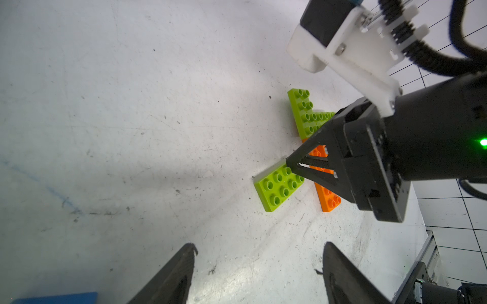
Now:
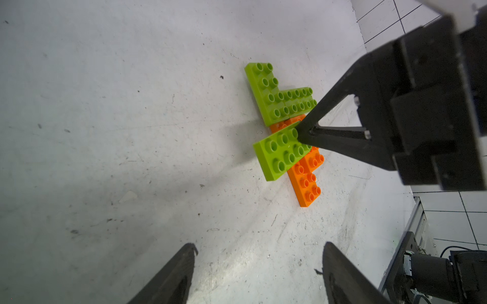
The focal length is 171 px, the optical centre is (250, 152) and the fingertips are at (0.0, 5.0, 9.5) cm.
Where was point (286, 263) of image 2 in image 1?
[309, 256]
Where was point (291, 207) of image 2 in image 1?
[315, 210]
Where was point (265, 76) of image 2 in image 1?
[303, 100]
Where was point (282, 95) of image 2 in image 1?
[315, 116]
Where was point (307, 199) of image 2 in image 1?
[329, 205]
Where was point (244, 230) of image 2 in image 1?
[279, 219]
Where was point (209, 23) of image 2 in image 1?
[263, 56]
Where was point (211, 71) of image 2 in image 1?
[263, 91]
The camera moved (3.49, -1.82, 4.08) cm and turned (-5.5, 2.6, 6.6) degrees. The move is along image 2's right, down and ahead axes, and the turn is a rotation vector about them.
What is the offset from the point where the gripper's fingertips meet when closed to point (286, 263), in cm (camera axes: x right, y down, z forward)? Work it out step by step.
In image 1: (309, 256)
Lens distortion: small
Corrected for the turn = (309, 256) rotated by (5.5, -2.6, -6.6) degrees = (308, 227)
Shift in y = 227 - 263 = -36 px
Pixels from centre = 227 - 152 = 75 px
Depth = (focal length × move down - pixels from centre × move ahead) / shift = (171 × (-1.82) - 75 × 4.08) / (-36) = (-311.22 - 306) / (-36) = -617.22 / (-36) = 17.1 cm
Right of the camera ≈ 3.6 cm
Down from the camera ≈ 10.5 cm
Offset = (right, down, depth) - fingertips = (3.6, 10.5, 17.1) - (0.0, 5.0, 9.5) = (3.6, 5.5, 7.6) cm
Between the fingers? no
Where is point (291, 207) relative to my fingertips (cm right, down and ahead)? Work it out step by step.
In image 1: (315, 210)
Lens distortion: small
Corrected for the turn = (315, 210) rotated by (5.5, -2.6, -6.6) degrees = (310, 184)
Shift in y = 184 - 207 = -23 px
Pixels from centre = 184 - 152 = 32 px
Depth = (focal length × move down - pixels from centre × move ahead) / shift = (171 × (-1.82) - 32 × 4.08) / (-23) = (-311.22 - 130.56) / (-23) = -441.78 / (-23) = 19.2 cm
Right of the camera ≈ 4.6 cm
Down from the camera ≈ 5.8 cm
Offset = (right, down, depth) - fingertips = (4.6, 5.8, 19.2) - (0.0, 5.0, 9.5) = (4.6, 0.8, 9.7) cm
Between the fingers? no
